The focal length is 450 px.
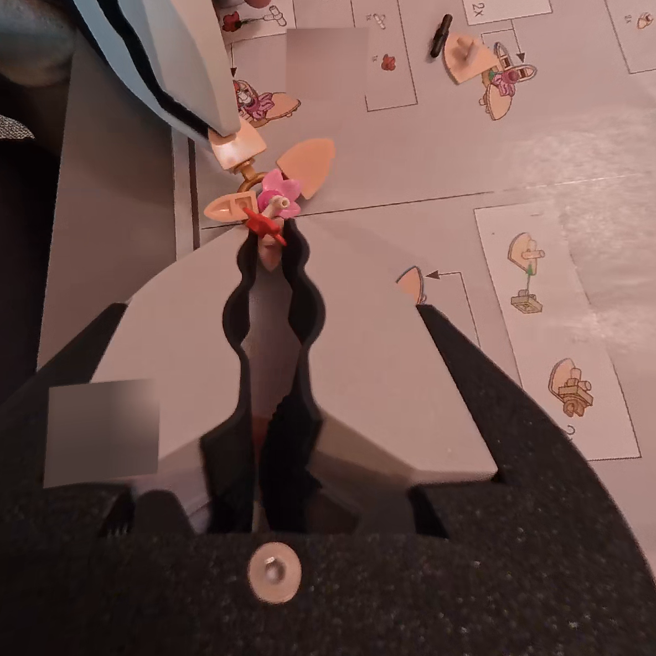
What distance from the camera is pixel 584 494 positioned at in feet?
0.23

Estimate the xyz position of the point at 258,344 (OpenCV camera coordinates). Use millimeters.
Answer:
(-23, 3, 138)

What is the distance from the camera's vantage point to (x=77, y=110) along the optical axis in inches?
5.86

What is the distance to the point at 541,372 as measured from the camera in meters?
0.14

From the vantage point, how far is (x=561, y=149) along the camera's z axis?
0.478 feet

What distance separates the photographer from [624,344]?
0.14 meters

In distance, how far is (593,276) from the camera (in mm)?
141

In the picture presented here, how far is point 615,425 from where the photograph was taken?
0.444 ft

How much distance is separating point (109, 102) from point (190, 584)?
0.17m

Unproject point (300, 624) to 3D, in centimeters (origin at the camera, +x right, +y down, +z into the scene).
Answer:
(-0.3, 2.9, 5.1)

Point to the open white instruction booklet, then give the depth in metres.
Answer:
(552, 135), 0.146 metres

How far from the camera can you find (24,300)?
20.7 centimetres
